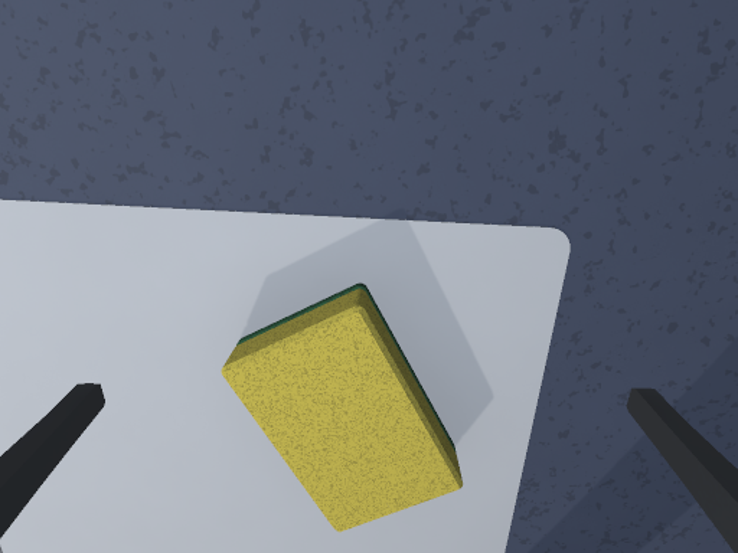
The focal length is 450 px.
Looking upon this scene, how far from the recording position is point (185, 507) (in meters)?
0.249

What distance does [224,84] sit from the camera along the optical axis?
17.1 cm

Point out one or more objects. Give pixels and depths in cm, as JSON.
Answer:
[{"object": "sponge", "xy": [345, 409], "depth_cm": 19.0}]

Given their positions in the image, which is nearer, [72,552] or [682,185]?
[682,185]

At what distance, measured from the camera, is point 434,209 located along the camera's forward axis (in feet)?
0.612

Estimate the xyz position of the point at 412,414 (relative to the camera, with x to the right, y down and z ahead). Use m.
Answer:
(0.019, 0.059, 0.190)

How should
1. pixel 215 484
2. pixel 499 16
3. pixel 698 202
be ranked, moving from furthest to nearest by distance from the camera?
pixel 215 484 → pixel 698 202 → pixel 499 16

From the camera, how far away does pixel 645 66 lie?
166 millimetres

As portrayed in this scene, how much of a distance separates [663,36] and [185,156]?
0.187m

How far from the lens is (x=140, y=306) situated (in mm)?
205

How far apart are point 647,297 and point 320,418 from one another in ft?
0.505

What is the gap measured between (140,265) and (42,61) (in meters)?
0.085

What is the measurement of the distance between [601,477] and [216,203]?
236 millimetres

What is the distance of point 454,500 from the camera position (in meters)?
0.242

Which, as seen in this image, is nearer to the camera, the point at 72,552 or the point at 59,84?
the point at 59,84

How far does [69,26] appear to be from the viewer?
6.52 inches

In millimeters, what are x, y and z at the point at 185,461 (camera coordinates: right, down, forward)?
(-98, 99, 237)

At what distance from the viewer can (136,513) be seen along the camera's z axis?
0.251 meters
